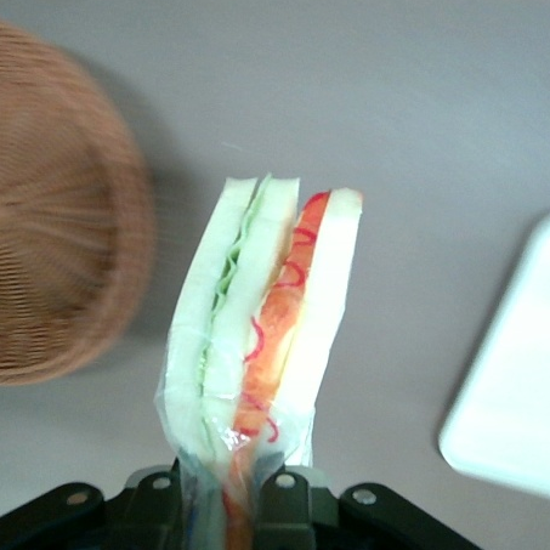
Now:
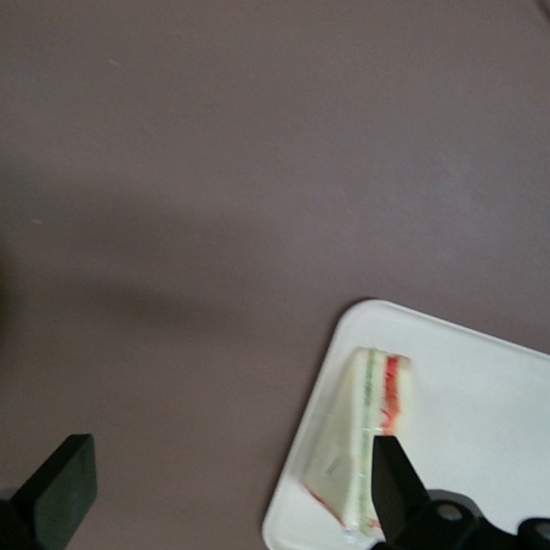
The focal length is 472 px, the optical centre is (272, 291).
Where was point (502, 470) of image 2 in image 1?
out of view
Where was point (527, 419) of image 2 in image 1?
out of view
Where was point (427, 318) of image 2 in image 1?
out of view
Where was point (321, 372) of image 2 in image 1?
[503, 281]
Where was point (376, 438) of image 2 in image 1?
on the gripper
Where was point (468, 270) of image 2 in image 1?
out of view
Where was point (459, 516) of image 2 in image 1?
on the gripper
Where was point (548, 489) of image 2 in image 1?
out of view
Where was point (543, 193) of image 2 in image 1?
out of view
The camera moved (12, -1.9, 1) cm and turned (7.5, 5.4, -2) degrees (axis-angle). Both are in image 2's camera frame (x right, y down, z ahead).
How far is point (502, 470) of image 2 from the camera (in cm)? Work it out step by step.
In image 1: out of view, so can't triangulate
Depth: about 44.0 cm
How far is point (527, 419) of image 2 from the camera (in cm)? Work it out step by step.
In image 1: out of view, so can't triangulate
Depth: about 43.3 cm
